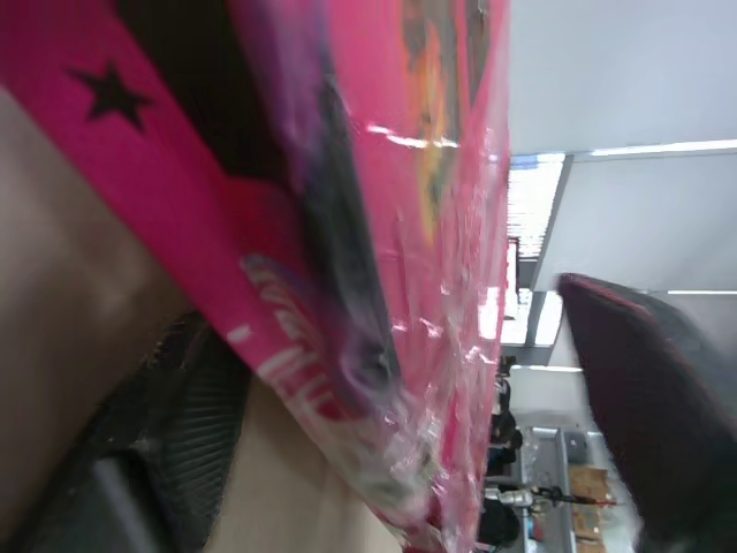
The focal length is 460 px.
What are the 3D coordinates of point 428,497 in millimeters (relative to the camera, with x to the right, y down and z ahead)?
(13, 45, 94)

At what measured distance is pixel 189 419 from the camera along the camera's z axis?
0.199ft

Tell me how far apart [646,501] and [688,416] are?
0.063 ft

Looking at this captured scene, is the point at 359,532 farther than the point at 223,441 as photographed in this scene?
Yes

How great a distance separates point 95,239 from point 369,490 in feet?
0.204

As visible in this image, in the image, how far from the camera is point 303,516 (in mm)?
117

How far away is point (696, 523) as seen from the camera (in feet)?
0.199

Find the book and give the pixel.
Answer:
[380,230]

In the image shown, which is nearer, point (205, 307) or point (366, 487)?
point (205, 307)

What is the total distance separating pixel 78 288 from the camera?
65 millimetres

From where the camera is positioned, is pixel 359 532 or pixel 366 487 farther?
pixel 359 532

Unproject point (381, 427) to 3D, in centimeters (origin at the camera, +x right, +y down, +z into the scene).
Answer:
(0.2, 2.2, 6.6)

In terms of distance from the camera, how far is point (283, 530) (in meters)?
0.106

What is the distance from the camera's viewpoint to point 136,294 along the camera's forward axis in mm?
74

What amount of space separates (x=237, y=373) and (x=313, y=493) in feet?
0.227

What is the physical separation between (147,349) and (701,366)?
0.079 meters

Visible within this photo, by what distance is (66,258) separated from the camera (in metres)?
0.063

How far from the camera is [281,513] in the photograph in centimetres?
10.5
